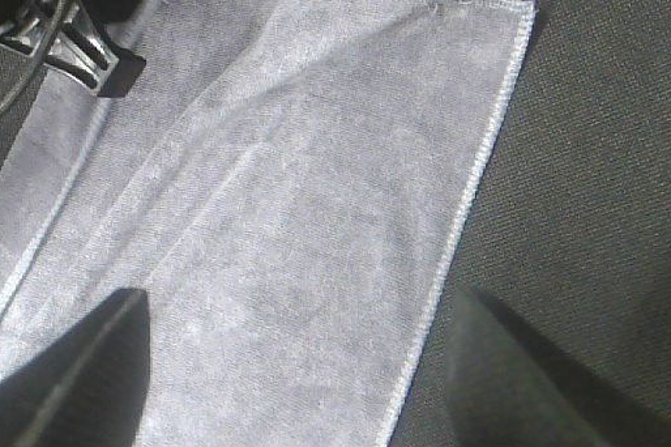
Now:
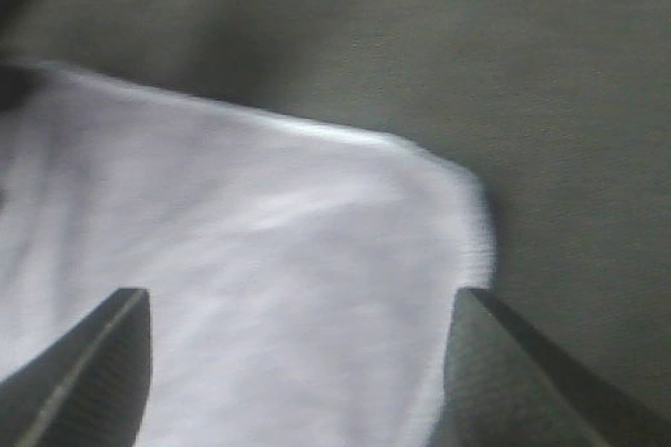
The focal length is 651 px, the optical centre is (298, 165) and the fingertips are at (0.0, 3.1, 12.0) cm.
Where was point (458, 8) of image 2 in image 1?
out of view
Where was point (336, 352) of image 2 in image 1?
[374, 173]
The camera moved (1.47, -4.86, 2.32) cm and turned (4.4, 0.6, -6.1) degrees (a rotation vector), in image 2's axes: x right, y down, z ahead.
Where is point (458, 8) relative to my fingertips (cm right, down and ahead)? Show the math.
In image 1: out of view, so can't triangulate
Estimated depth ~ 31.0 cm
Right of the camera = (x - centre x) * depth / focal length = (458 - 298) * 31.0 / 651 = 7.6 cm
Down from the camera = (y - centre y) * depth / focal length = (8 - 165) * 31.0 / 651 = -7.5 cm
From the fingertips = (right, down, depth) - fingertips = (7.6, -7.5, 31.0) - (0.0, 3.1, 12.0) = (7.6, -10.6, 19.0) cm
Between the fingers? no
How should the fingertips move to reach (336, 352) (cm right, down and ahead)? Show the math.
In image 1: (374, 173)
Lens distortion: small
Corrected for the turn = (374, 173) rotated by (-4.4, -0.6, 6.1) degrees = (363, 231)
Shift in y = 231 - 352 = -121 px
Pixels from centre = 231 - 165 = 66 px
Depth = (focal length * move down - pixels from centre * move ahead) / shift = (651 * (-4.86) - 66 * 2.32) / (-121) = (-3163.86 - 153.12) / (-121) = -3316.98 / (-121) = 27.4 cm
Right of the camera = (x - centre x) * depth / focal length = (336 - 298) * 27.4 / 651 = 1.6 cm
Down from the camera = (y - centre y) * depth / focal length = (352 - 165) * 27.4 / 651 = 7.9 cm
From the fingertips = (right, down, depth) - fingertips = (1.6, 7.9, 27.4) - (0.0, 3.1, 12.0) = (1.6, 4.8, 15.4) cm
Between the fingers? no
